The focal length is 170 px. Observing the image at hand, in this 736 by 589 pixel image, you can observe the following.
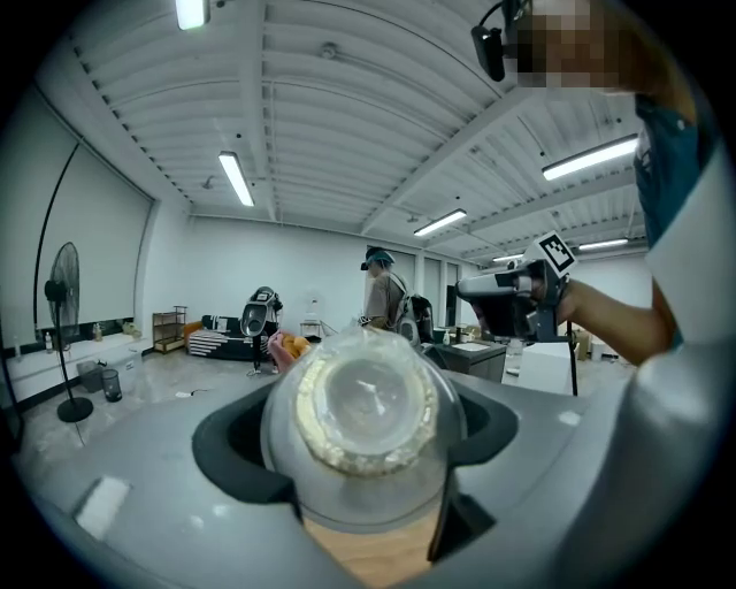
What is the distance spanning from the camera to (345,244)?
159.82 inches

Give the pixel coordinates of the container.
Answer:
(366, 403)

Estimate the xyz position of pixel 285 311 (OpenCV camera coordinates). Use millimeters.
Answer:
(-1683, 399, 3483)

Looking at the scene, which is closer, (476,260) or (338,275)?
(338,275)

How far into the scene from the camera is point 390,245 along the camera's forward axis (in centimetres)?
458.5

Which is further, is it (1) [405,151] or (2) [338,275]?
(2) [338,275]

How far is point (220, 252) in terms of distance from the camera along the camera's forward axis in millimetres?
2981

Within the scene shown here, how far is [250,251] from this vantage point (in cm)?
324.0

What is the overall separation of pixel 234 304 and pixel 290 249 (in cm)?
167.8

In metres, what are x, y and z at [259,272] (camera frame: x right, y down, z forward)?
(-2.224, -0.428, 3.312)

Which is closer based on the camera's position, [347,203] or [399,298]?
[399,298]

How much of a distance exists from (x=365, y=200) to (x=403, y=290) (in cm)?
235.9

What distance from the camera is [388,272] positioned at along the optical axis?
1.231 meters

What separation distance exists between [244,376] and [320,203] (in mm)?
3161

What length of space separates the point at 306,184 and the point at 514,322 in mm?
3033

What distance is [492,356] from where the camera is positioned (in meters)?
1.529

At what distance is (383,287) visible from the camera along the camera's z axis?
1.135 meters

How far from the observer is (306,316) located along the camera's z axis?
11.634ft
